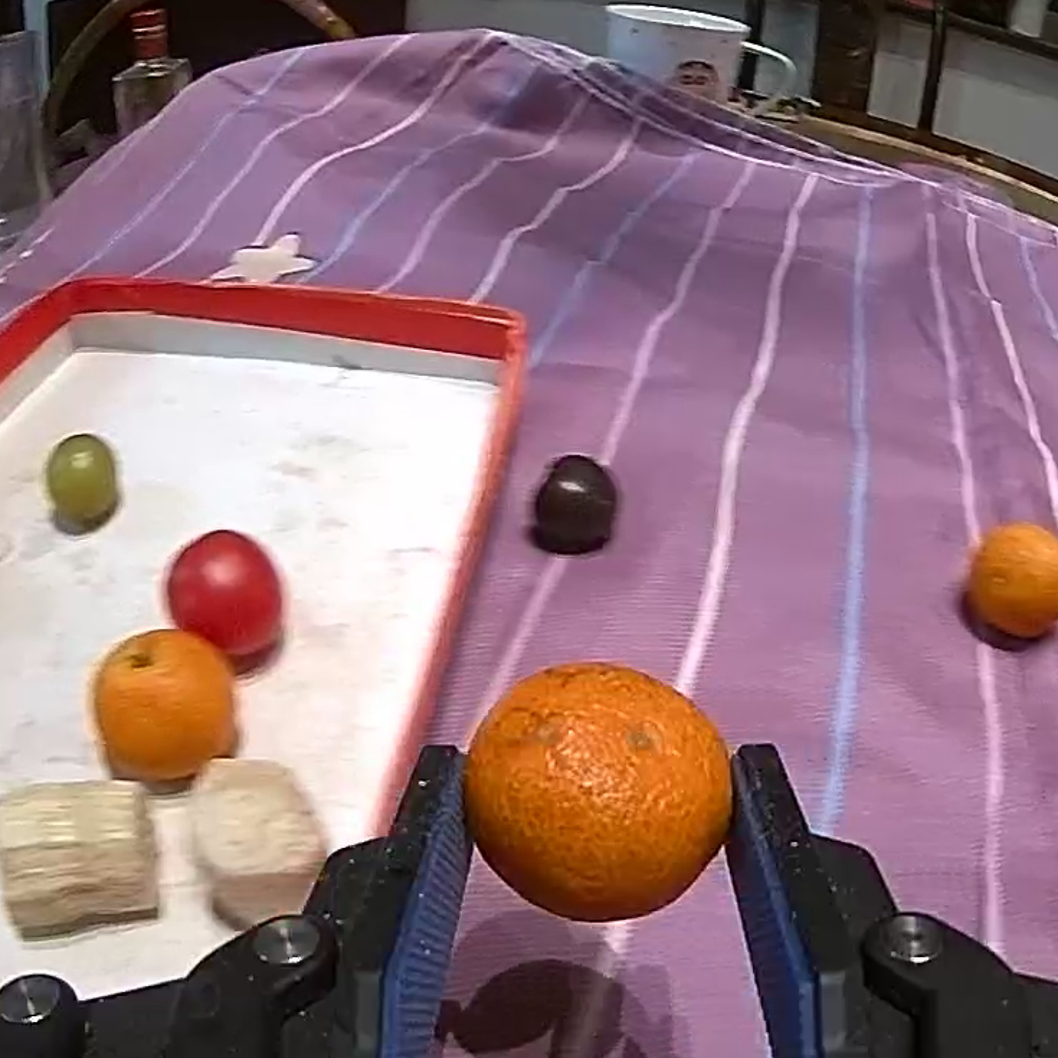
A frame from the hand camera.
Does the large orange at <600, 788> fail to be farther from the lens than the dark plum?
yes

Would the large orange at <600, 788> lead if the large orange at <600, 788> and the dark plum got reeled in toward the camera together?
yes

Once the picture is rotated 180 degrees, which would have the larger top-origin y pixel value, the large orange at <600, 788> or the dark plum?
the dark plum

